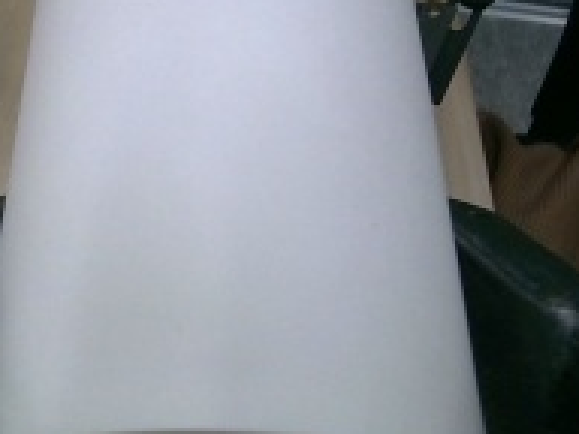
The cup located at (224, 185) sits 6.5 centimeters from the camera.
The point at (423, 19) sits 15.8 centimeters from the camera.
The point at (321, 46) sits 7.6 centimeters from the camera.
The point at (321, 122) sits 7.2 centimeters from the camera.
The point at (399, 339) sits 6.6 centimeters from the camera.
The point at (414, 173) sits 7.8 centimeters from the camera.
